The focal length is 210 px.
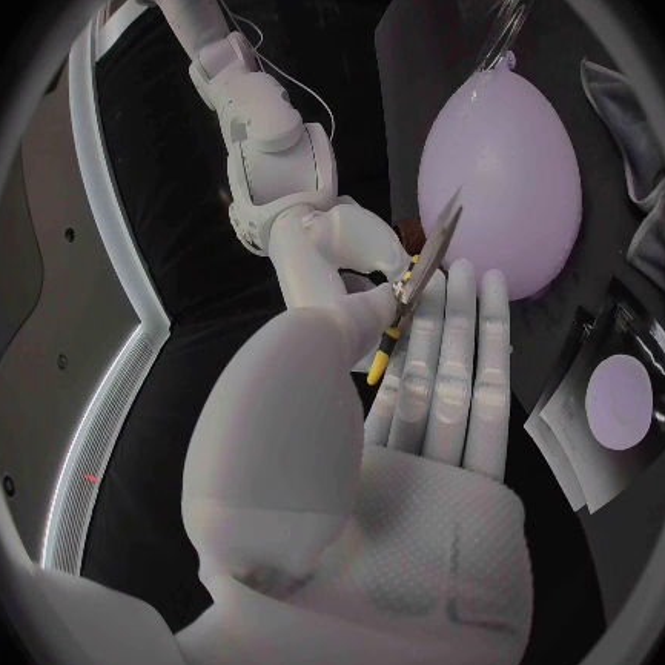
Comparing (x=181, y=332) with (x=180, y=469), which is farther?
(x=181, y=332)

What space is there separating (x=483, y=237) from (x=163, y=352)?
5.674 feet

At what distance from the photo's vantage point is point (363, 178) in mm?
1082

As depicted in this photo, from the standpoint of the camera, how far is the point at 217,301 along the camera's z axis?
53.23 inches

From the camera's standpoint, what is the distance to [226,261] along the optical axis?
1228 mm

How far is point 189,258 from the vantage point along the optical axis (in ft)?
3.821

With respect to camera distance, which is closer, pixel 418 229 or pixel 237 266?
pixel 418 229

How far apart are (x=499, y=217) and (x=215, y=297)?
1.557m

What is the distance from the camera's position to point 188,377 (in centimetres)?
97.5

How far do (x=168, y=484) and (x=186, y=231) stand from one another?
3.722 ft

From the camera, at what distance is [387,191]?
112.4 cm

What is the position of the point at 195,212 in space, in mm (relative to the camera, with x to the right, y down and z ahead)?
(-830, -585, 1033)

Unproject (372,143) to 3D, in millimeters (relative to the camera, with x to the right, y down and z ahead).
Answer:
(216, -858, 983)

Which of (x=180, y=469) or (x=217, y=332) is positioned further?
(x=217, y=332)

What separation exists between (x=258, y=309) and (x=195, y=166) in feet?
2.605

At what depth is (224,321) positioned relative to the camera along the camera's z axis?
124.7 cm

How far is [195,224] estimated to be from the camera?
42.13 inches
